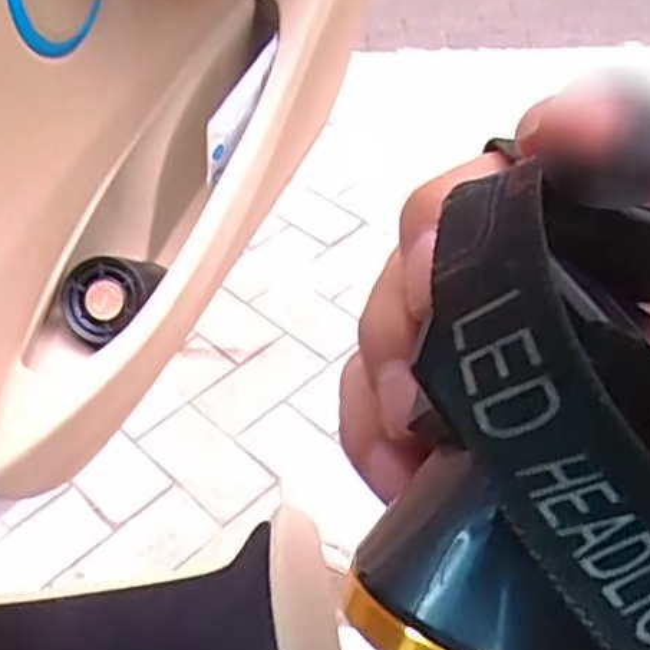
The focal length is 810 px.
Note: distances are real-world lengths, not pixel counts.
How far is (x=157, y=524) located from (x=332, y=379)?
1.055 feet

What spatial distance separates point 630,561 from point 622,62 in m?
2.606

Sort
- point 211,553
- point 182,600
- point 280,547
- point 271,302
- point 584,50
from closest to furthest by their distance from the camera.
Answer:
point 280,547 → point 182,600 → point 211,553 → point 271,302 → point 584,50

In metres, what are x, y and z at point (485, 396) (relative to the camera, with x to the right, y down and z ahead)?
(0.020, 0.009, 0.103)

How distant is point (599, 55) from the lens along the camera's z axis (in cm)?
244.9

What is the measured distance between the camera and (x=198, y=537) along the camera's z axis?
1.072 m

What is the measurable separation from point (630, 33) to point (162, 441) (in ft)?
6.302

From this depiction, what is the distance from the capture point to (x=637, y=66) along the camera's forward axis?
2.433 m

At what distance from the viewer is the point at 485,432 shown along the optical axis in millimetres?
103

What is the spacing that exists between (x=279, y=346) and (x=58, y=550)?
45.5 cm

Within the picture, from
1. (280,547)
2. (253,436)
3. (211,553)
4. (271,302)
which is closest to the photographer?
(280,547)

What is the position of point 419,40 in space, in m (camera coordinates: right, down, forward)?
(0.286, -0.859, 2.429)

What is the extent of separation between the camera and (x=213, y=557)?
1.051m

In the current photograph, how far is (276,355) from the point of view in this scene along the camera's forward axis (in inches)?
50.41

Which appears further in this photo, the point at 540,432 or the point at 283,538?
the point at 283,538

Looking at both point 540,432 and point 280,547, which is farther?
point 280,547

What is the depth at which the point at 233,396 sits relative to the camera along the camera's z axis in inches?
47.62

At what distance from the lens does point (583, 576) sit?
0.104 metres

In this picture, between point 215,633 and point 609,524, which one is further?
point 215,633

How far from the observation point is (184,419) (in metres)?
1.195

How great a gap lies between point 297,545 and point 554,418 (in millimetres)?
162

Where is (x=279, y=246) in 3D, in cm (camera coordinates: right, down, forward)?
(-8.7, -14.8, 151.0)

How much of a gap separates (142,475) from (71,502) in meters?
0.104
